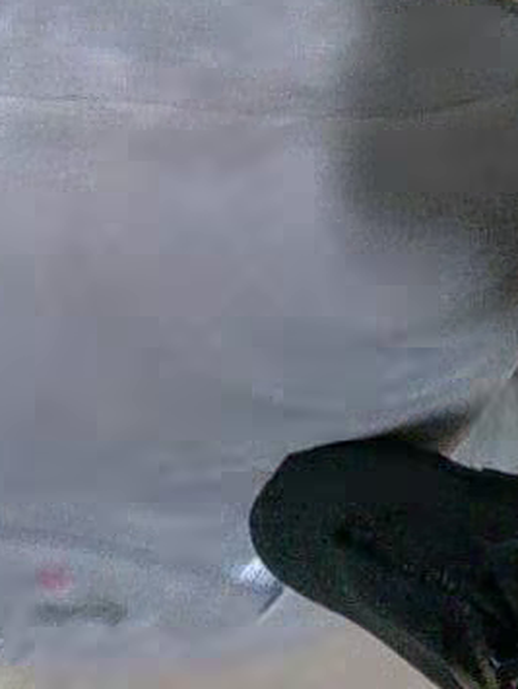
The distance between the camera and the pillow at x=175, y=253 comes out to seven centimetres.
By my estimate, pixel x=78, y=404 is nine centimetres from the camera.
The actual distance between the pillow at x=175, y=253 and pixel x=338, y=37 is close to three centimetres.
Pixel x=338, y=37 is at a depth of eight centimetres.
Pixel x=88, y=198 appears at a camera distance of seven centimetres.
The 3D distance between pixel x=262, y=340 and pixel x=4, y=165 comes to three centimetres.
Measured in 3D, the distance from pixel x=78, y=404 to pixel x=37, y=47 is four centimetres.
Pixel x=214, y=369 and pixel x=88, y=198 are two centimetres apart.
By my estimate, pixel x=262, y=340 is eight centimetres from the camera.
